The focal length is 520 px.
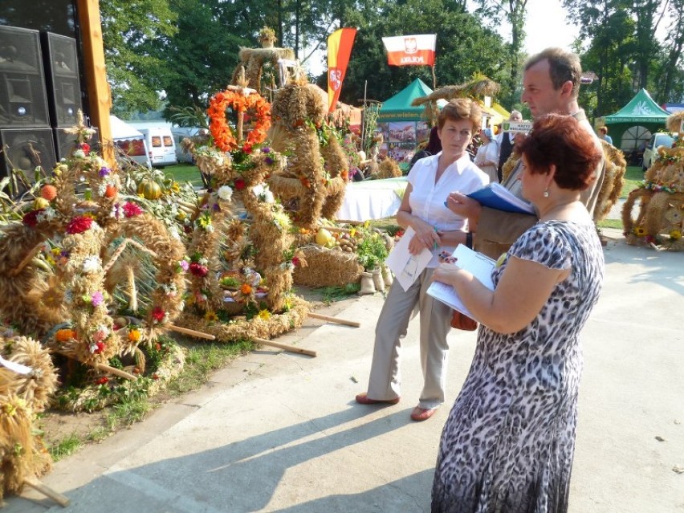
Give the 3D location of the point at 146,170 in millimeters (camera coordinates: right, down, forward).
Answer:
(-2026, -890, 5383)

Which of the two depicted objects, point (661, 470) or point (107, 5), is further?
point (107, 5)

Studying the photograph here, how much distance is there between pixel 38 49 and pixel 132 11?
41.8 ft

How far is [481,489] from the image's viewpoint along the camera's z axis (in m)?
1.83

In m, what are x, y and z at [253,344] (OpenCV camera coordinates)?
(-0.75, 0.75, 4.40)

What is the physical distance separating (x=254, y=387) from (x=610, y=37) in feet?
145

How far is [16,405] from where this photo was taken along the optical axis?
2.40 meters

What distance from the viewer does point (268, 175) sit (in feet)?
15.4

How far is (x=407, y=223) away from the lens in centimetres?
305

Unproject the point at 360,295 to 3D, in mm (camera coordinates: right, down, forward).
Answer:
(213, 445, 5875)

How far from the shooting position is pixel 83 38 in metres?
6.29

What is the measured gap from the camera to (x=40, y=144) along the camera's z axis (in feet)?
18.7

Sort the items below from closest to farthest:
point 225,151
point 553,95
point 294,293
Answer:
point 553,95 < point 225,151 < point 294,293

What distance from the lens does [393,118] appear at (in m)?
20.4

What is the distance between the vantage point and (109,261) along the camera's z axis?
3420 mm

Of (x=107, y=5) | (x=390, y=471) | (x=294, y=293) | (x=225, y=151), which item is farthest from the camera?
(x=107, y=5)

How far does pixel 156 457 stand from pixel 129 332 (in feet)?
3.35

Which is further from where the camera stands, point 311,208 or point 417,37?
point 417,37

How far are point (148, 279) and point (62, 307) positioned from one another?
1334 millimetres

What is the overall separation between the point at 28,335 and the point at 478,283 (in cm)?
318

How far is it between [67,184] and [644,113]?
2848 centimetres

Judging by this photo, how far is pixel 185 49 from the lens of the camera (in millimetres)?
25828

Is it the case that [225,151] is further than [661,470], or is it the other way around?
[225,151]
